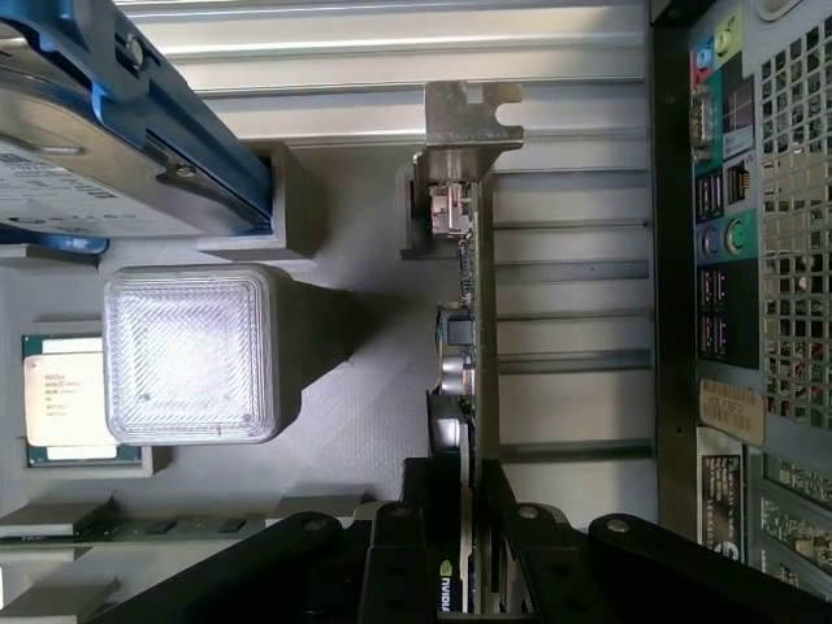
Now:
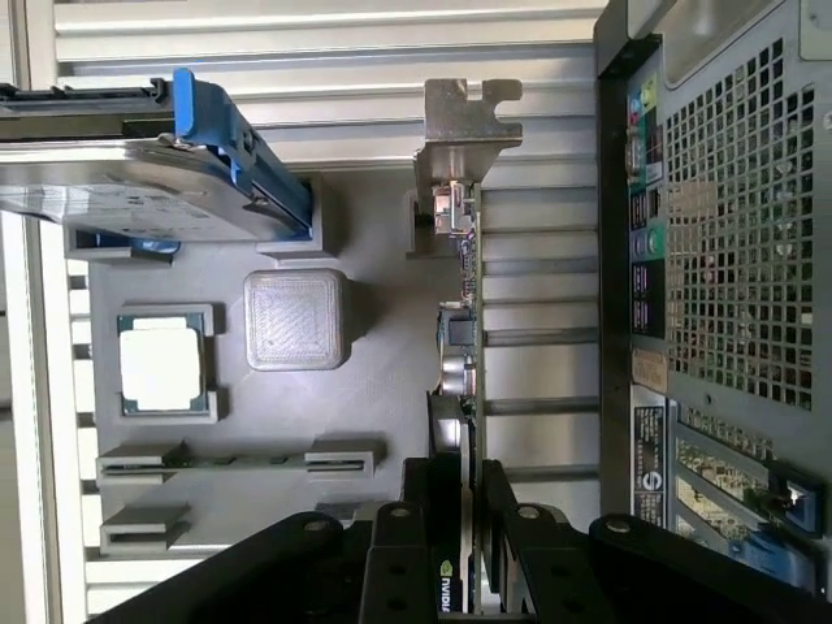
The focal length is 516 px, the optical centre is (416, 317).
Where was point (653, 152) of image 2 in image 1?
[734, 116]
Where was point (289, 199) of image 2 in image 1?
[235, 175]
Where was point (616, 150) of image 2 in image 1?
[677, 119]
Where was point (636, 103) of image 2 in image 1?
[706, 54]
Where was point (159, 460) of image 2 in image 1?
[70, 530]
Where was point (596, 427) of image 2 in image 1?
[650, 478]
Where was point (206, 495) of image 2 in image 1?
[140, 568]
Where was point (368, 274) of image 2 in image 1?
[353, 281]
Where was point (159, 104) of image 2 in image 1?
out of view
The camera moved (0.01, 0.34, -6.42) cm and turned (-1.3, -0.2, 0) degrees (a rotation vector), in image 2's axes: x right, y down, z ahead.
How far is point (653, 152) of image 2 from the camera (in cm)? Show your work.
Same point in image 1: (734, 116)
Lens distortion: small
Without the rotation = (734, 116) rotated by (1.3, 0.2, 0) degrees = (739, 102)
Disparity in x = 739 - 653 = 86 px
Pixels from centre = 739 - 416 = 323 px
Depth = (focal length · move right - pixels from centre · move ahead) / disparity = (516 · 0.01 - 323 · (-6.42)) / 86 = (5.16 - (-2073.66)) / 86 = 2078.82 / 86 = 24.2 cm
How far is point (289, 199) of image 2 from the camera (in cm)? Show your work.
Same point in image 1: (235, 175)
Lens distortion: small
Without the rotation = (235, 175) rotated by (1.3, 0.2, 0) degrees = (236, 163)
Disparity in x = 236 - 289 = -53 px
Pixels from centre = 236 - 416 = -180 px
Depth = (focal length · move right - pixels from centre · move ahead) / disparity = (516 · 0.01 - (-180) · (-6.42)) / (-53) = (5.16 - 1155.6) / (-53) = -1150.44 / (-53) = 21.7 cm
